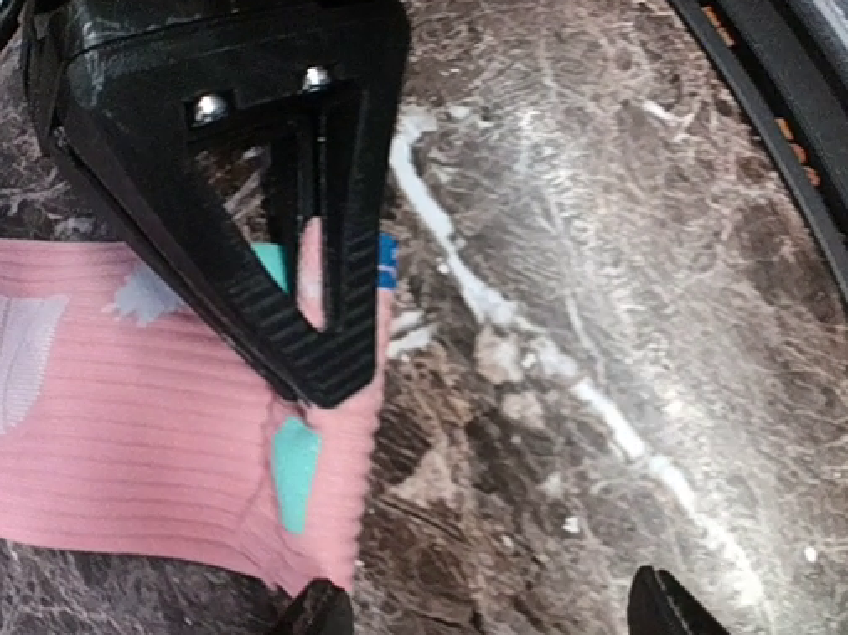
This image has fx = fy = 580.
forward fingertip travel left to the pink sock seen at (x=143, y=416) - 0.037 metres
